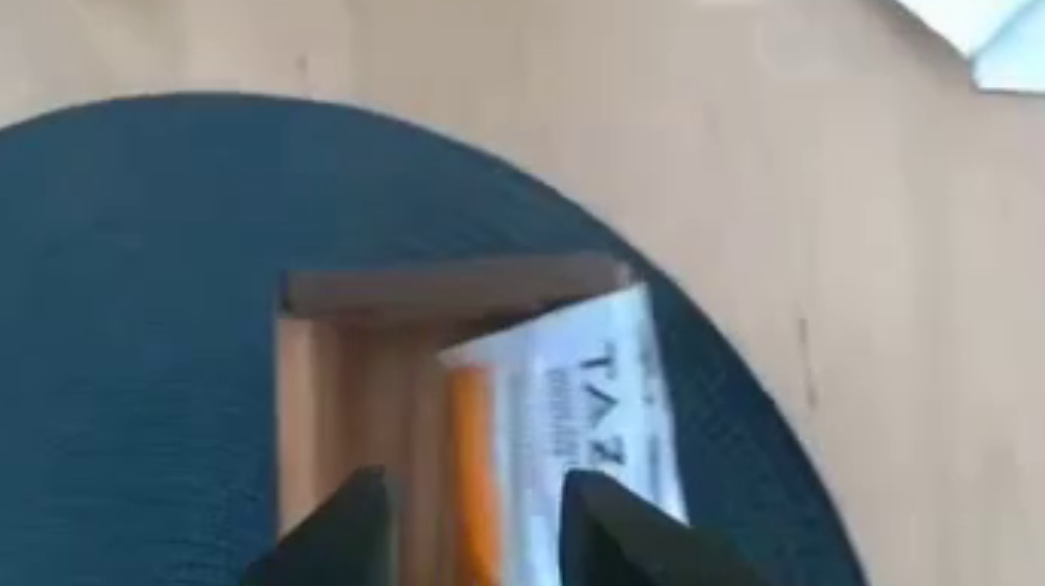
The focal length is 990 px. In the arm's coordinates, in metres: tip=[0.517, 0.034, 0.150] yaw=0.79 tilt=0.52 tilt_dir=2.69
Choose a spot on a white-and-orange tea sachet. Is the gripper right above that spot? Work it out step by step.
White-and-orange tea sachet: pixel (569, 426)
Going straight down, the gripper lands at: (529, 526)
Error right in the picture ≈ 0.011 m
Error up in the picture ≈ 0.020 m
Picture right, in the arm's axes = (cos(yaw), sin(yaw)) = (cos(0.79), sin(0.79)) = (0.704, 0.710)
Picture up, in the arm's axes = (-sin(yaw), cos(yaw)) = (-0.710, 0.704)
Move = error right · picture right + error up · picture up = 0.011 · (0.704, 0.710) + 0.020 · (-0.710, 0.704) = (-0.006, 0.022) m
Target = tip + move = (0.517, 0.034) + (-0.006, 0.022) = (0.511, 0.056) m
Length of the move = √((-0.006)² + 0.022²) = 0.023 m
Lined up (within 0.02 m)? 0.023 ≥ 0.02, so no
